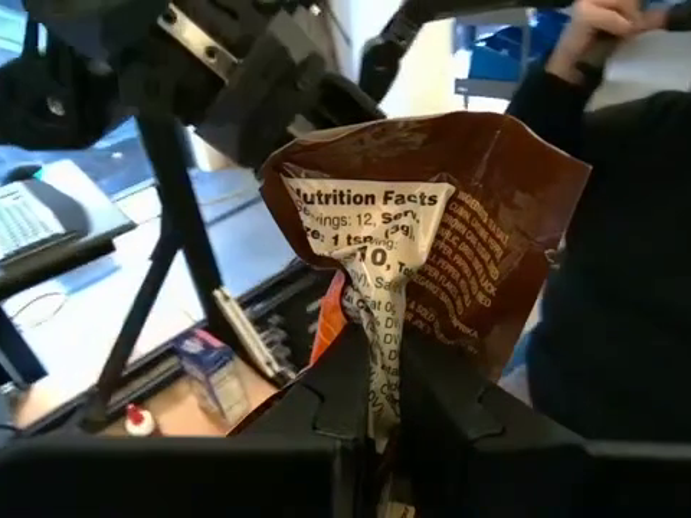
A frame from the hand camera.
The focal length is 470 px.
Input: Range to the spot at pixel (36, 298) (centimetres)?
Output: Its depth is about 223.1 cm.
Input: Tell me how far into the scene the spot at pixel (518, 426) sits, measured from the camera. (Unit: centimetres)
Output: 6.2 cm.
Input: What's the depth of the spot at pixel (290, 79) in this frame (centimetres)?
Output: About 19.2 cm from the camera.
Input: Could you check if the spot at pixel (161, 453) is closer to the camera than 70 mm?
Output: yep
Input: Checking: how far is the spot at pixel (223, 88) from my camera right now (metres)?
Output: 0.197 m from the camera.
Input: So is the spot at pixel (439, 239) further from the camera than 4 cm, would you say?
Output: yep
